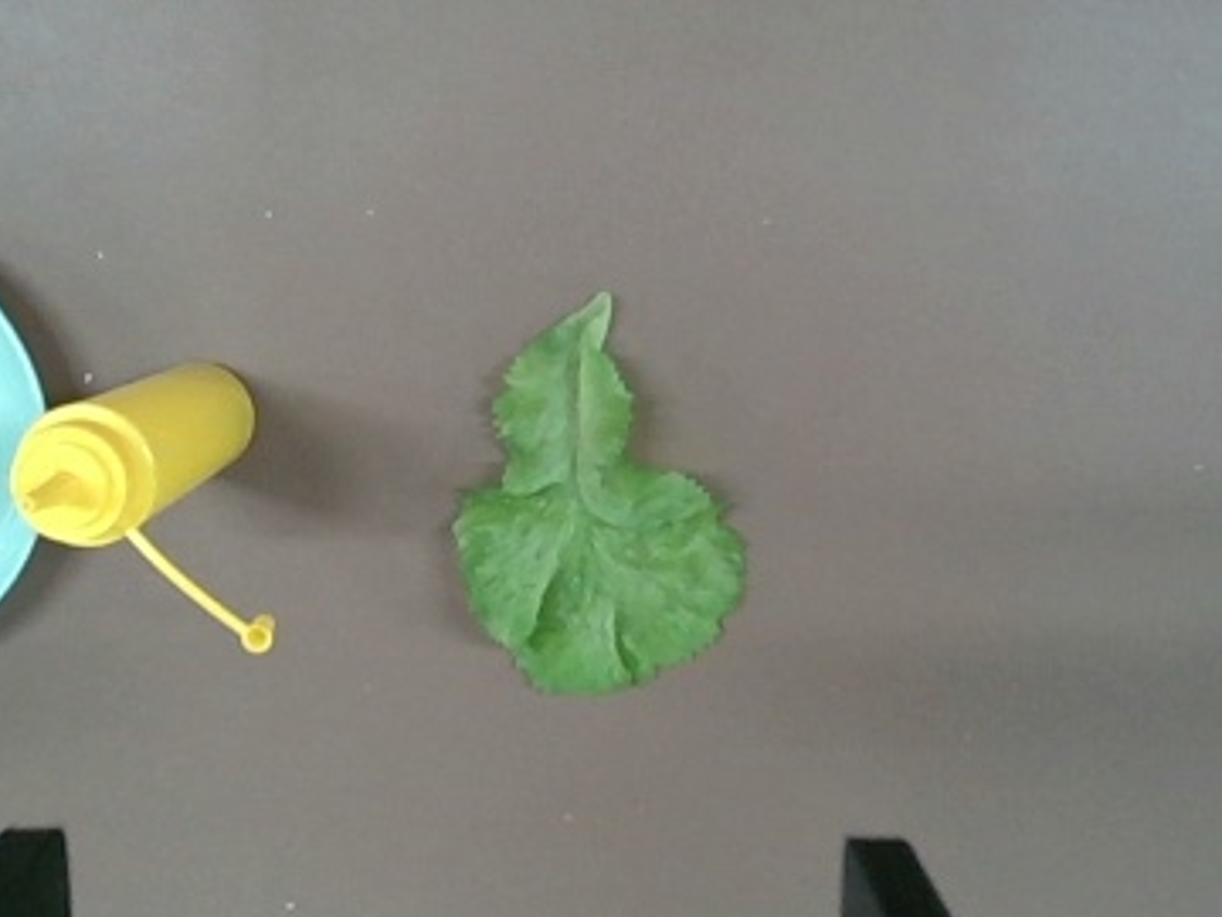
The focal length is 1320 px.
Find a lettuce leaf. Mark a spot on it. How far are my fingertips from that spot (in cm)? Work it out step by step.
Where the fingertips would meet: pixel (468, 868), depth ≈ 16.4 cm
Lettuce leaf: pixel (599, 521), depth ≈ 55.6 cm
Ahead = object depth − fingertip depth = 55.6 − 16.4 = 39.2 cm
Right of the fingertips ≈ 2.9 cm
Down from the fingertips ≈ -0.4 cm
Distance = √(ahead² + right² + down²) = √(39.2² + 2.9² + (-0.4)²) = 39.3 cm
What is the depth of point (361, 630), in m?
0.578
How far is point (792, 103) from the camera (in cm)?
54.1
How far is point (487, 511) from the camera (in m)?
0.559
